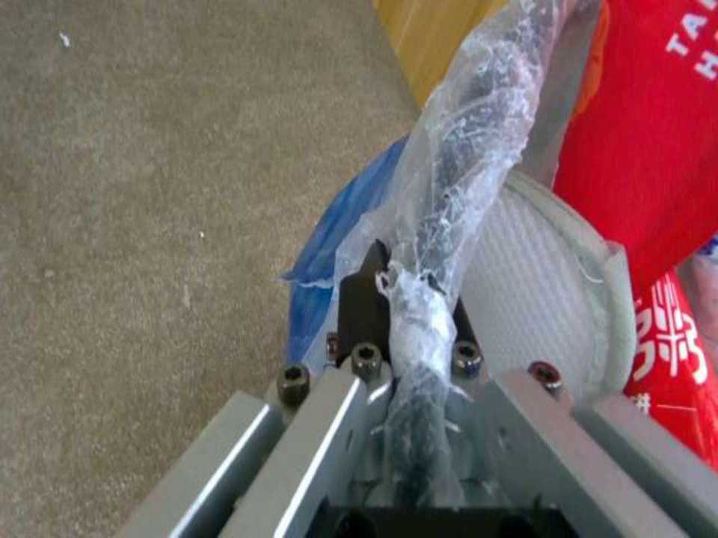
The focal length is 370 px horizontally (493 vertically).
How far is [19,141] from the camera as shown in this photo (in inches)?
14.12

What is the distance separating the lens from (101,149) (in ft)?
1.268

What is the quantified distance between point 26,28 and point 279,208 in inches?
12.44

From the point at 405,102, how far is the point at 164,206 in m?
0.388

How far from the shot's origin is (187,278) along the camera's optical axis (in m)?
0.372

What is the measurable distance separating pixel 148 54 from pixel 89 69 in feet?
0.217

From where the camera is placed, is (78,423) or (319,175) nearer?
(78,423)

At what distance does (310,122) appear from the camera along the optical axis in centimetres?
50.8

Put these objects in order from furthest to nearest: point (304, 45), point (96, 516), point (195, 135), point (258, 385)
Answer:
point (304, 45) > point (195, 135) > point (258, 385) > point (96, 516)

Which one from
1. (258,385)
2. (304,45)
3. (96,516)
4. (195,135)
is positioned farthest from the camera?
(304,45)

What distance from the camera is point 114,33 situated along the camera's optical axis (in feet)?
1.453

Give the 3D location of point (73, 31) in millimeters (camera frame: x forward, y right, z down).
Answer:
(423, -335, -214)

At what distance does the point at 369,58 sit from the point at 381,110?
0.087 meters

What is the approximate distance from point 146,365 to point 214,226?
130mm

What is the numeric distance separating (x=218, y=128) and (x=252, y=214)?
0.328 ft

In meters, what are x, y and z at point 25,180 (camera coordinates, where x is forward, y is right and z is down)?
(0.349, -0.322, -0.067)

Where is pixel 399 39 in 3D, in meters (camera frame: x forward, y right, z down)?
(0.621, 0.072, -0.300)

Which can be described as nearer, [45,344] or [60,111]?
[45,344]

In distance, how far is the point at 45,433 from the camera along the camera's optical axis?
0.946 ft

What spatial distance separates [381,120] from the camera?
561 mm

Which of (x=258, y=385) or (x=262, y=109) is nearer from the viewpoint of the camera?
(x=258, y=385)

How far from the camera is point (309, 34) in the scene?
57.2 centimetres

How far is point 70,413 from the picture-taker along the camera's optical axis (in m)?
0.299
